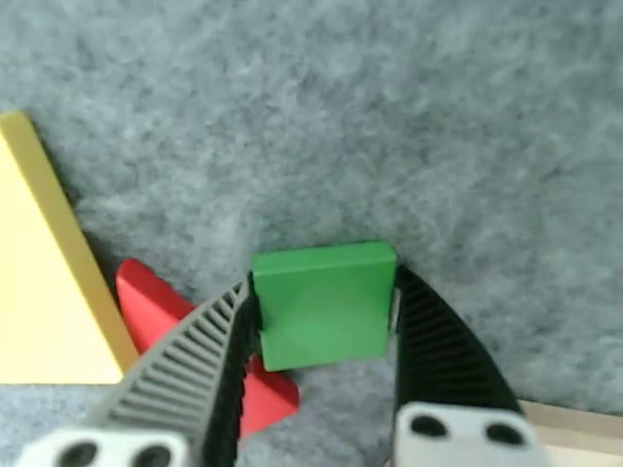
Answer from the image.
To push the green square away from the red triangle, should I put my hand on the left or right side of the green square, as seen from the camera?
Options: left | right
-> left
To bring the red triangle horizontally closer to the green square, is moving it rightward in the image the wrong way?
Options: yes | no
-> no
